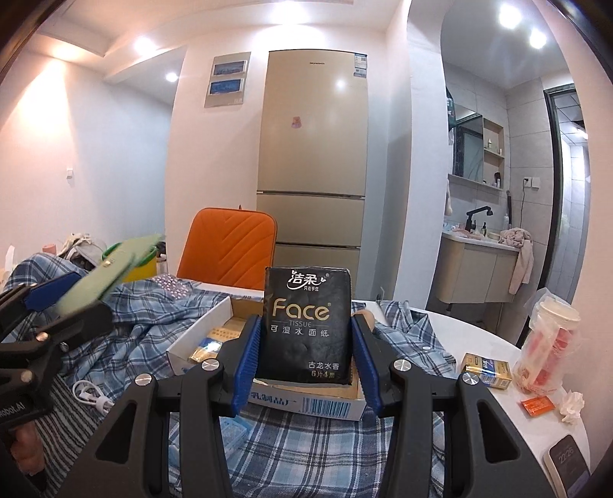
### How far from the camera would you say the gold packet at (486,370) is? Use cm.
23.3 cm

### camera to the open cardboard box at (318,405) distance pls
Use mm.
203 mm

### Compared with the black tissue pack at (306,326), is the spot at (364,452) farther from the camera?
yes

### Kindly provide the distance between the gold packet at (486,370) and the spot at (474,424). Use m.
0.313 m

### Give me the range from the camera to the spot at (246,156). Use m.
1.549 m

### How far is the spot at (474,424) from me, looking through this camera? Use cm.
4.0 cm

